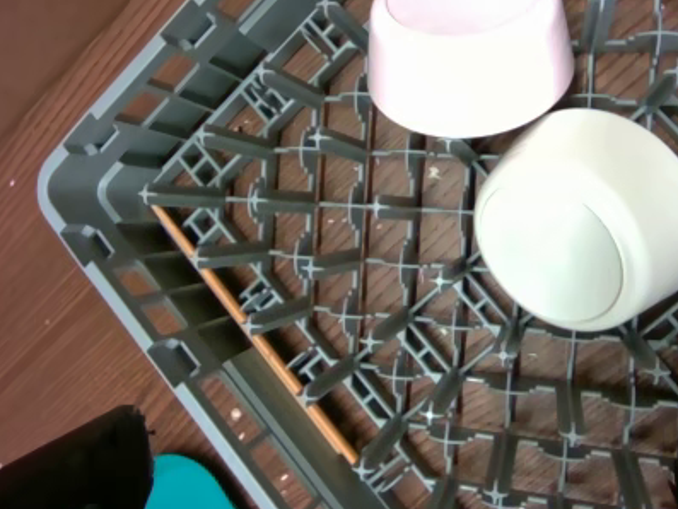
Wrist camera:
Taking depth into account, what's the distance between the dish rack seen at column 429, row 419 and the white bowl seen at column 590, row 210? 20.6 centimetres
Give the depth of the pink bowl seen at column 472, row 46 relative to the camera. 26.4 centimetres
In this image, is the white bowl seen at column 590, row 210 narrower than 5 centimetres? nope
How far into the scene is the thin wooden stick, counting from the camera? 38.5 centimetres
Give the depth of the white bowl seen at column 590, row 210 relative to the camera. 24.8 centimetres
